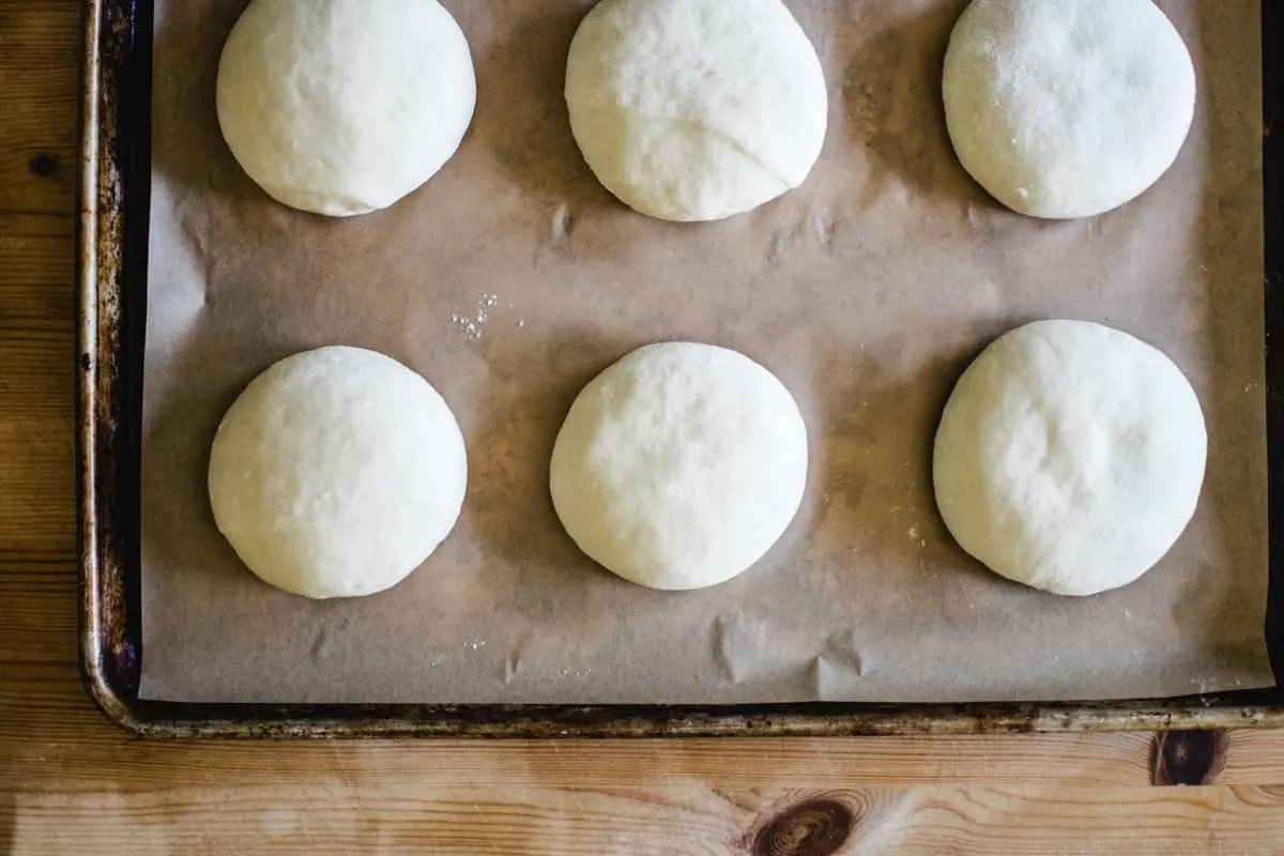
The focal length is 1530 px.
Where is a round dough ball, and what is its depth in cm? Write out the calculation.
Position in the image: (1068, 457)
Opposite edges: (989, 565), (1153, 349)
Size in pixels = √((1153 - 989)² + (565 - 349)²) = 271 px
Actual size ≈ 9.3 cm
Distance = focal length × actual size / size in pixels = 1530 × 9.3 / 271 = 52.5 cm
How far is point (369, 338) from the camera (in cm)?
53.9
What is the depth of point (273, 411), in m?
0.520
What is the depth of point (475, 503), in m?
0.539
